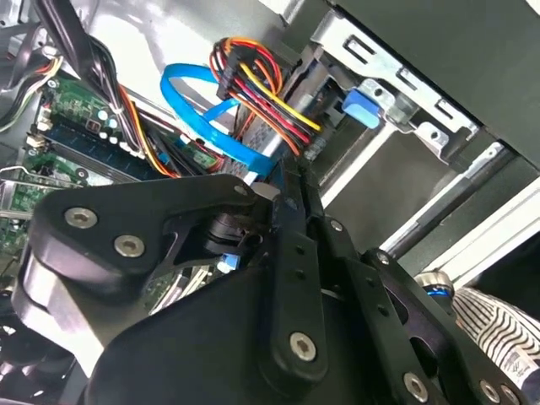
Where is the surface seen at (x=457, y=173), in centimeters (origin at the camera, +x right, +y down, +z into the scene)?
(8.9, -1.3, 15.6)

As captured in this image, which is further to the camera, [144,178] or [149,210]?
[144,178]

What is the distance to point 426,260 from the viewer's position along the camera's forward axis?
0.176 metres

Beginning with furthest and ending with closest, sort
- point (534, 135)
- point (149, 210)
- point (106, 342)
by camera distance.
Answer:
1. point (534, 135)
2. point (149, 210)
3. point (106, 342)

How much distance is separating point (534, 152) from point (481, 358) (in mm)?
101

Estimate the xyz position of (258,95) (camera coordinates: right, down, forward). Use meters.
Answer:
(-0.005, -0.049, 0.154)

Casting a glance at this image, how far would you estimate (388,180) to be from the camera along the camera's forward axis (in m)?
0.227

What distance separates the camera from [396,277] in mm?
108

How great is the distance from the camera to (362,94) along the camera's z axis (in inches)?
5.61

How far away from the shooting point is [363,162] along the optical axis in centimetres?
16.4

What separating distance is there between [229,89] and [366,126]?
0.065 metres

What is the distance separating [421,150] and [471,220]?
0.062 metres

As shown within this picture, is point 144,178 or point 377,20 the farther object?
point 144,178

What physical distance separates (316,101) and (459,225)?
9.3 centimetres

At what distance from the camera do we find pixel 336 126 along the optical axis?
0.154 metres

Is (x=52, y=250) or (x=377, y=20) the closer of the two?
(x=52, y=250)

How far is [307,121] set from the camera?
15.3 cm

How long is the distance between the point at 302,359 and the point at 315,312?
0.013 metres

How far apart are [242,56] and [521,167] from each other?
133mm

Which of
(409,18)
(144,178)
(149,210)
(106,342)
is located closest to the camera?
(106,342)

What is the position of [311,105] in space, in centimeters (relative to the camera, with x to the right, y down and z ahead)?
(2.0, -4.4, 15.4)

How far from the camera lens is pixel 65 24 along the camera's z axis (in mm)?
151

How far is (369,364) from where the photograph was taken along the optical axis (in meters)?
0.072
